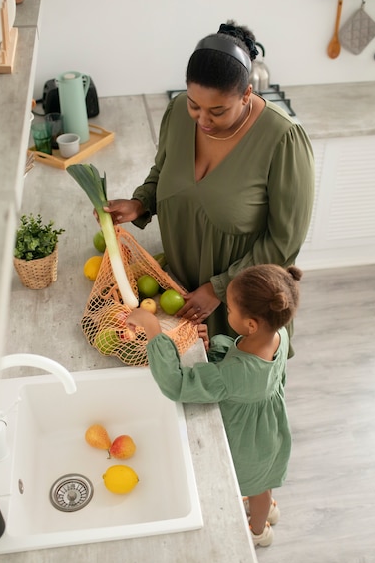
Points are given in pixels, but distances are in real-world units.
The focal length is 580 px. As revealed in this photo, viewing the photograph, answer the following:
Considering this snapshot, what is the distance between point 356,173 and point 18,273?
6.35 feet

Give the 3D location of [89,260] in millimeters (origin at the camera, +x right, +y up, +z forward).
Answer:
(-305, 67, 1795)

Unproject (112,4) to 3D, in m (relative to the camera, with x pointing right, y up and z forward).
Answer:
(-0.35, 1.29, 2.70)

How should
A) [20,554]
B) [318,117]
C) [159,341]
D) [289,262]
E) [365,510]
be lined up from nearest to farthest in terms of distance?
[20,554], [159,341], [289,262], [365,510], [318,117]

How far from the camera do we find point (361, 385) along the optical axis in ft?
8.90

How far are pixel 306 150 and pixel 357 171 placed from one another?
160 cm

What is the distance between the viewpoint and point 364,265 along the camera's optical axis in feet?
11.1

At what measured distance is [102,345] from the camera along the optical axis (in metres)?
1.51

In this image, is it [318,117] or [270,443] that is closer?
[270,443]

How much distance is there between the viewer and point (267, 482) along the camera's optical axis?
1.74m

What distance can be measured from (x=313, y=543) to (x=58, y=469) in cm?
111

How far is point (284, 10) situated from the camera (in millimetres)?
2833

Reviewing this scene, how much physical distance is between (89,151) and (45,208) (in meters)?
0.47

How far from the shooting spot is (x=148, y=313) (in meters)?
1.46

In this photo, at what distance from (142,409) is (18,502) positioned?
1.36 ft

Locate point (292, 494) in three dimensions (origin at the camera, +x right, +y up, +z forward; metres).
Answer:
(0.42, -0.84, 2.28)

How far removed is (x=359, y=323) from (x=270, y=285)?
1.94 m

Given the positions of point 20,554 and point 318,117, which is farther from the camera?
point 318,117

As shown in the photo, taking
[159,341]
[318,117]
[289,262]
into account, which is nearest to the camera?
[159,341]

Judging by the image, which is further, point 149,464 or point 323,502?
point 323,502

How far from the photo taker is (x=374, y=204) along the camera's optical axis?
3.12 meters

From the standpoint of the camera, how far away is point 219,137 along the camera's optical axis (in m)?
1.51

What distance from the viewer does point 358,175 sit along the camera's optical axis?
9.80 ft
